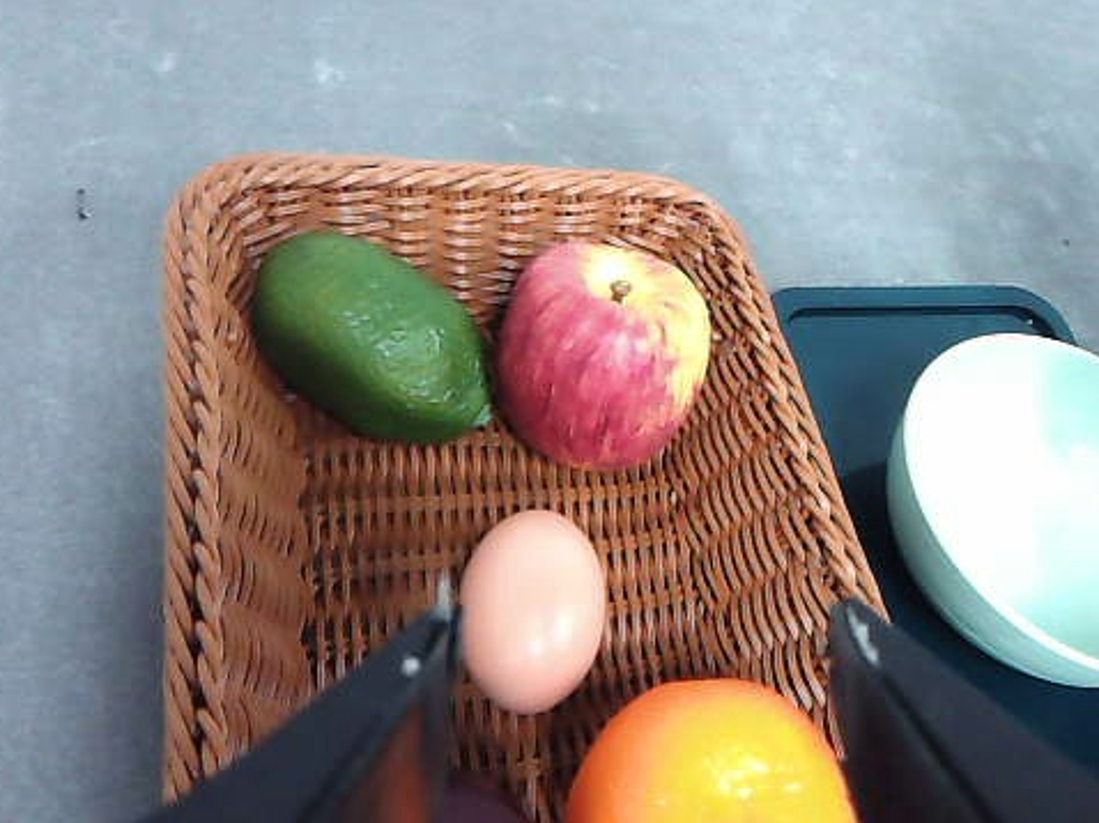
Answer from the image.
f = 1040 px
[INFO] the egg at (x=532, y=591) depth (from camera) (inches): 11.9
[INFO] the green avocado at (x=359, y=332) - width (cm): 5.4
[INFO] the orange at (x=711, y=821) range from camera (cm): 25.9
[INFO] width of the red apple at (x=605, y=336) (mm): 68
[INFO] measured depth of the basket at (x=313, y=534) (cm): 33.2
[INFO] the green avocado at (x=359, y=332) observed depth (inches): 12.7
